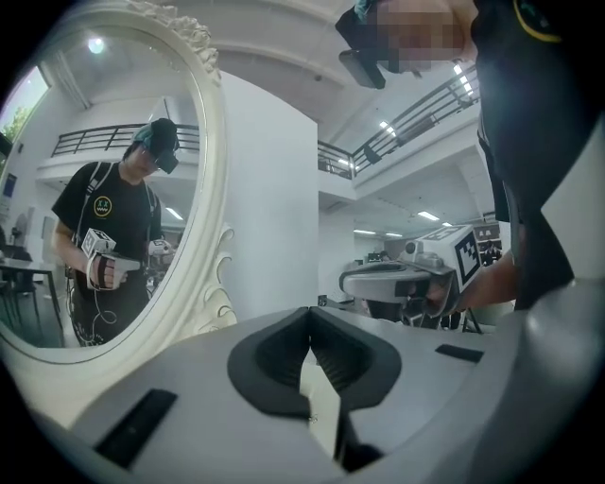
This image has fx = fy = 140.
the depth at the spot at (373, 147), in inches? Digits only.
117.6
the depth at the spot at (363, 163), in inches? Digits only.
133.9
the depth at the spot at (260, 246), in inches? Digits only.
23.1
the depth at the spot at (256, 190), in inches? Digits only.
23.6
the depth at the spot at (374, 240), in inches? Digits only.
213.1
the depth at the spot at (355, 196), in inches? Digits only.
132.8
